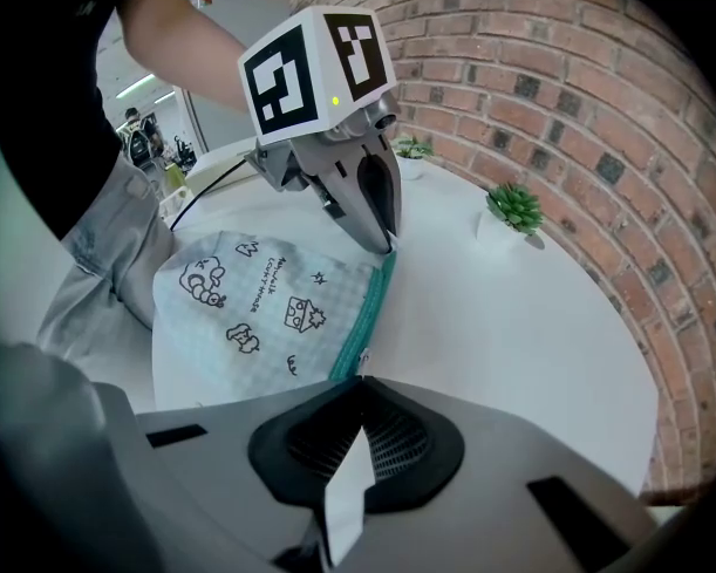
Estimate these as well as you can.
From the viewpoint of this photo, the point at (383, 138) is 0.140 metres away.
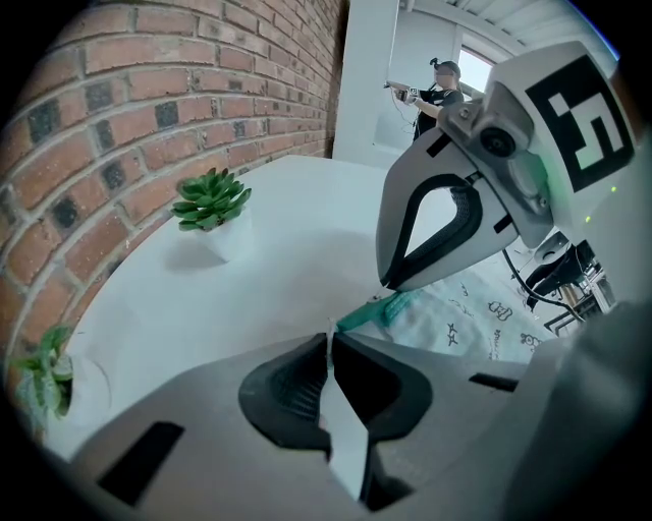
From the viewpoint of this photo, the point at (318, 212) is 0.229 metres away.
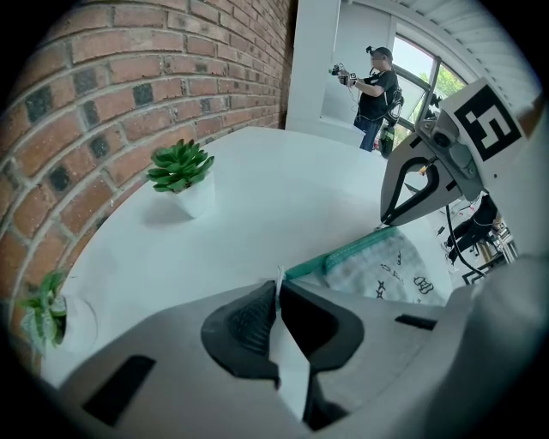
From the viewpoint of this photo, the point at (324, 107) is 1.475 metres away.
